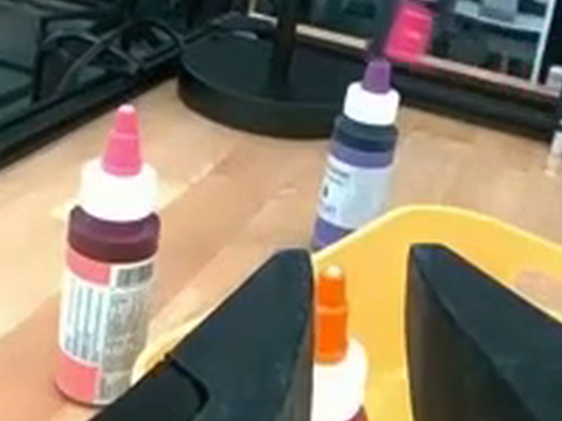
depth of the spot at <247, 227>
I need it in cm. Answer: 53.3 cm.
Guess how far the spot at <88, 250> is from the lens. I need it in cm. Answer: 34.3 cm.
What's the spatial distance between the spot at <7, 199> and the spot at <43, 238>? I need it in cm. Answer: 4.9 cm.
